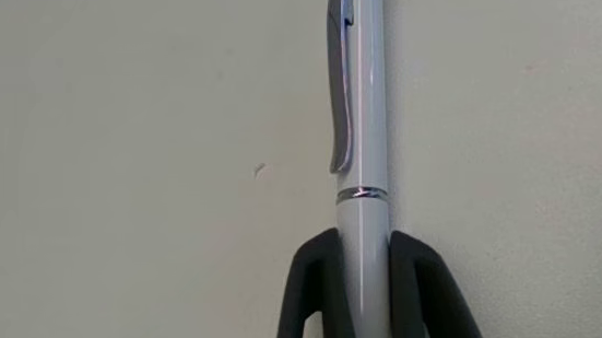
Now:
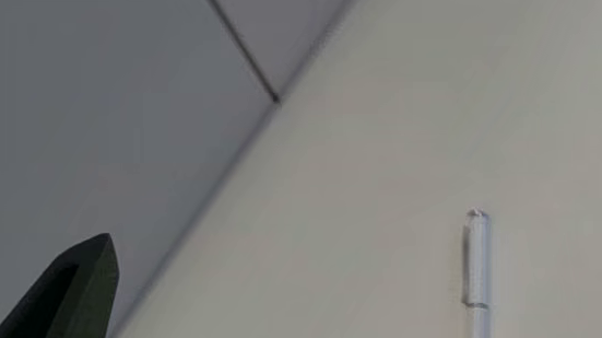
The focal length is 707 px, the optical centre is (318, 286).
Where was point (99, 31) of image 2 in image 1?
out of view
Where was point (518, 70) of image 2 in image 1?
out of view
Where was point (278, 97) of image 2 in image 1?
out of view
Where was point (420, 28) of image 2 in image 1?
out of view
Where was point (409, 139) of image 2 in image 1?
out of view
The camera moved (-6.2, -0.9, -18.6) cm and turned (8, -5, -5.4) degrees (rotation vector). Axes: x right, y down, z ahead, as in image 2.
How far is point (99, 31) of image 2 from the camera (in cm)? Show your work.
Match in image 1: out of view, so can't triangulate
Depth by eye ~ 32.1 cm
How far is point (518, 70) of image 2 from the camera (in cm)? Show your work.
Match in image 1: out of view, so can't triangulate
Depth by eye ~ 37.5 cm
